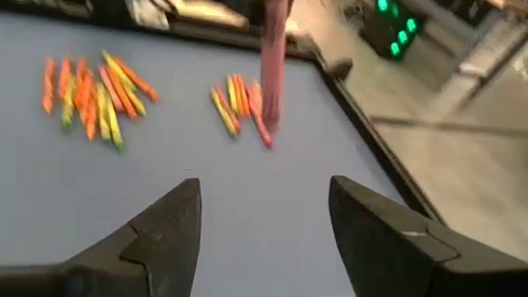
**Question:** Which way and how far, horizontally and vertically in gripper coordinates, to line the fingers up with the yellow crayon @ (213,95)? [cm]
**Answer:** Left: 3.3 cm, down: 5.9 cm.

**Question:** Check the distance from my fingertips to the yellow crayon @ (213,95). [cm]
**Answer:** Around 38.0 cm.

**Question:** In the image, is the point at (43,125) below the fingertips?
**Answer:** No.

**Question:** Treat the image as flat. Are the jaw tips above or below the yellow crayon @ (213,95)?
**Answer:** Below.

